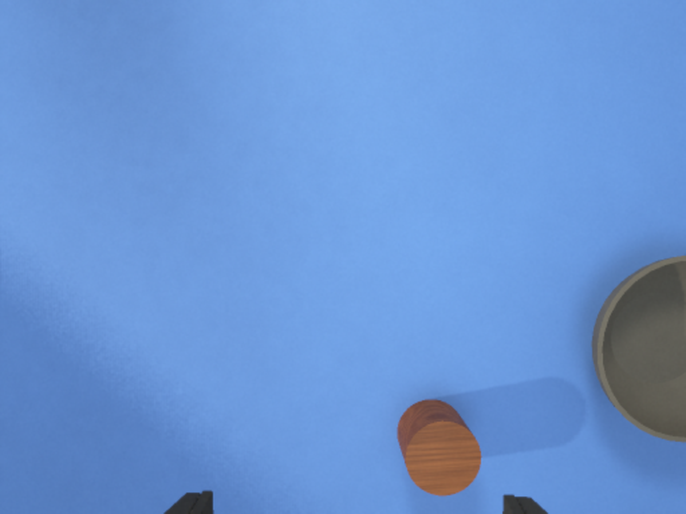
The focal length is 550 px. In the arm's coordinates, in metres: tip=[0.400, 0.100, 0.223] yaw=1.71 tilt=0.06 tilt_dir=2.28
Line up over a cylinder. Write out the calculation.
Cylinder: at (438, 447)
Going straight down, the gripper lands at: (339, 323)
Gap right in the picture ≈ 0.057 m
Gap up in the picture ≈ -0.064 m
Picture right, in the arm's axes = (cos(yaw), sin(yaw)) = (cos(1.71), sin(1.71)) = (-0.139, 0.990)
Picture up, in the arm's axes = (-sin(yaw), cos(yaw)) = (-0.990, -0.139)
Move = gap right × picture right + gap up × picture up = 0.057 × (-0.139, 0.990) + (-0.064) × (-0.990, -0.139) = (0.055, 0.065) m
Target = tip + move = (0.400, 0.100) + (0.055, 0.065) = (0.455, 0.165) m
Distance to move = √(0.055² + 0.065²) = 0.085 m
Lined up already (within 0.02 m)? 0.085 ≥ 0.02, so no
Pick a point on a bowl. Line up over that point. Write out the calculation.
Bowl: at (646, 348)
Going straight down, the gripper lands at: (339, 323)
Gap right in the picture ≈ 0.197 m
Gap up in the picture ≈ -0.015 m
Picture right, in the arm's axes = (cos(yaw), sin(yaw)) = (cos(1.71), sin(1.71)) = (-0.139, 0.990)
Picture up, in the arm's axes = (-sin(yaw), cos(yaw)) = (-0.990, -0.139)
Move = gap right × picture right + gap up × picture up = 0.197 × (-0.139, 0.990) + (-0.015) × (-0.990, -0.139) = (-0.013, 0.197) m
Target = tip + move = (0.400, 0.100) + (-0.013, 0.197) = (0.387, 0.297) m
Distance to move = √((-0.013)² + 0.197²) = 0.197 m
Lined up already (within 0.02 m)? 0.197 ≥ 0.02, so no
